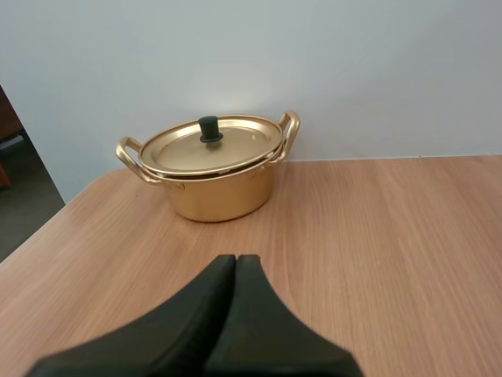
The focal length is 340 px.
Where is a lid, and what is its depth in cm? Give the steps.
Position in the image: (211, 144)
Endpoints: (139, 153), (281, 136)
Size in the image = sqrt((281 - 139)^2 + (153 - 136)^2) = 143 px
Real size: about 16.4 cm
Depth = focal length * real size / size in the image = 340 * 16.4 / 143 = 39.0 cm
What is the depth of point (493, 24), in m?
0.387
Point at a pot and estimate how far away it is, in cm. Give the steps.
Position in the image: (215, 165)
Endpoints: (206, 117), (214, 221)
Size in the image = sqrt((214 - 206)^2 + (221 - 117)^2) = 104 px
Real size: about 11.8 cm
Depth = focal length * real size / size in the image = 340 * 11.8 / 104 = 38.6 cm
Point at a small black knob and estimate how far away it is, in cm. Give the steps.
Position in the image: (209, 122)
Endpoints: (209, 116), (211, 141)
Size in the image = sqrt((211 - 209)^2 + (141 - 116)^2) = 25 px
Real size: about 2.9 cm
Depth = focal length * real size / size in the image = 340 * 2.9 / 25 = 39.4 cm
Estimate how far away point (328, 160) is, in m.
0.495
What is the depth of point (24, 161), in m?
2.285
